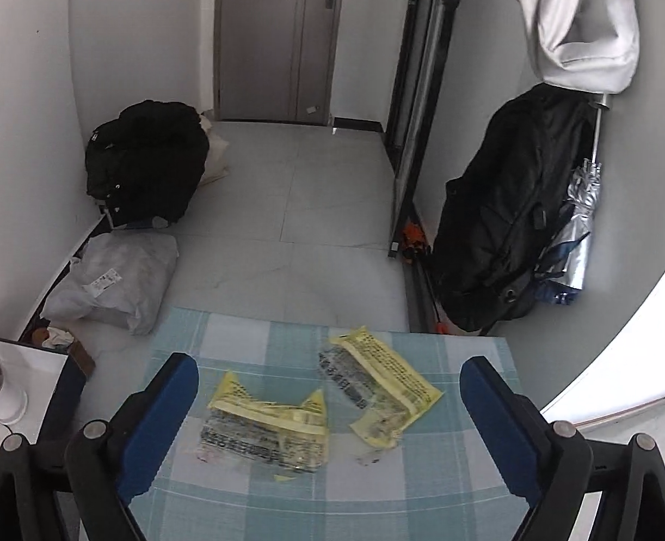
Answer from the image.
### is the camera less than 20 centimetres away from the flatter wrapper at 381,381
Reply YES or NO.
NO

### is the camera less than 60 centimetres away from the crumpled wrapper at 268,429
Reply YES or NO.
YES

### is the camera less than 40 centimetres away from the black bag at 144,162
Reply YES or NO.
NO

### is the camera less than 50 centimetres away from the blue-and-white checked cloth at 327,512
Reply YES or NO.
YES

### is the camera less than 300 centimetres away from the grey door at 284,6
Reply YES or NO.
YES

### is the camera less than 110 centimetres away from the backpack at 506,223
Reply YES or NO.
YES

